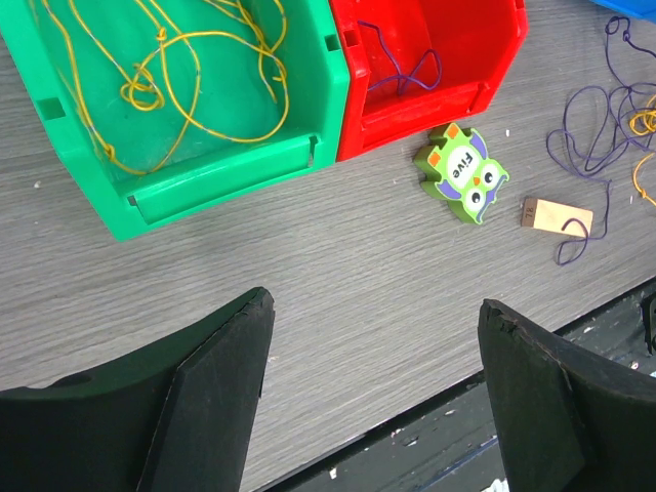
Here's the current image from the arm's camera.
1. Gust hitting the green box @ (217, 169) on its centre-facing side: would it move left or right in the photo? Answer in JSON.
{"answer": "left"}
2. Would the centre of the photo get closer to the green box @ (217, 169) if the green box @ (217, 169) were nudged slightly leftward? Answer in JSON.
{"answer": "no"}
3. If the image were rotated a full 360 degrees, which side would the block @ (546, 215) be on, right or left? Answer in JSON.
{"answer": "right"}
